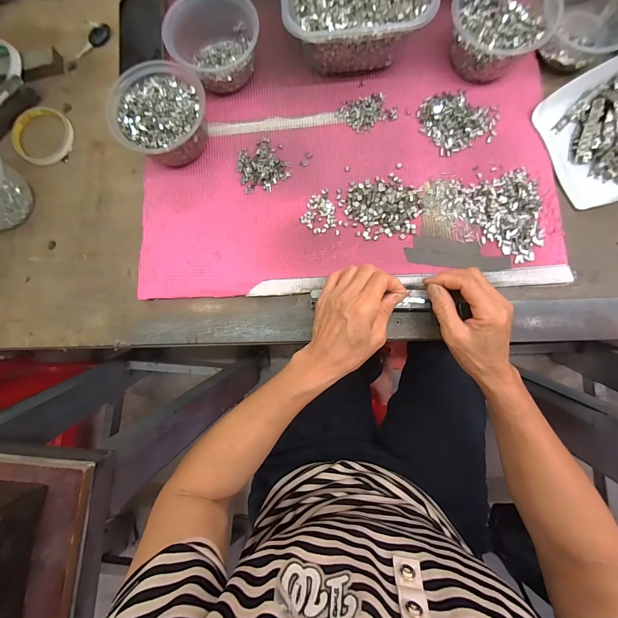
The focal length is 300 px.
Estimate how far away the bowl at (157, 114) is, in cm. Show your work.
Opposite edges: (162, 60), (162, 165)
Physical size ~ 13.3 cm
Apparent size = 165 - 60 = 105 px
Depth = focal length * physical size / apparent size = 300 * 13.3 / 105 = 38.0 cm
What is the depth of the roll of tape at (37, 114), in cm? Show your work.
Opposite edges: (10, 136), (74, 136)
Physical size ~ 9.2 cm
Apparent size = 74 - 10 = 64 px
Depth = focal length * physical size / apparent size = 300 * 9.2 / 64 = 43.1 cm
